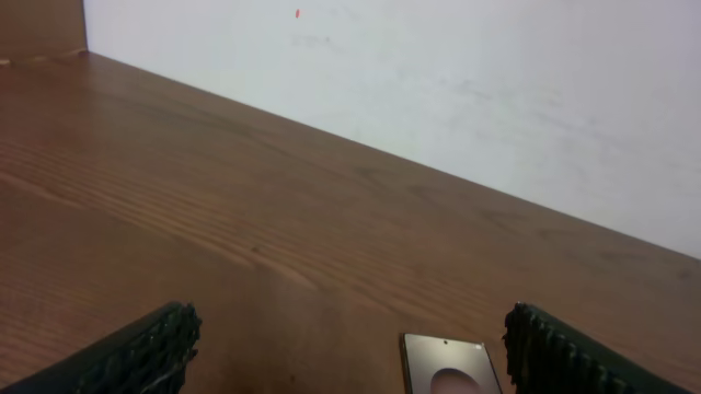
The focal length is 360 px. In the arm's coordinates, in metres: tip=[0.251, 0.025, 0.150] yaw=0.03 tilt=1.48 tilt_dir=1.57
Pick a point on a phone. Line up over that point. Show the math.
Phone: at (449, 368)
Spot straight below the gripper: below the picture
Offset right in the picture: about 0.124 m
Offset up in the picture: about 0.102 m
Picture right, in the arm's axes = (cos(yaw), sin(yaw)) = (cos(0.03), sin(0.03)) = (1.000, 0.030)
Picture up, in the arm's axes = (-sin(yaw), cos(yaw)) = (-0.030, 1.000)
Move = offset right * picture right + offset up * picture up = 0.124 * (1.000, 0.030) + 0.102 * (-0.030, 1.000) = (0.121, 0.106) m
Goal = tip + move = (0.251, 0.025) + (0.121, 0.106) = (0.372, 0.131) m
Distance to move = sqrt(0.121^2 + 0.106^2) = 0.161 m
Lined up before the move (within 0.02 m)? 0.161 >= 0.02, so no
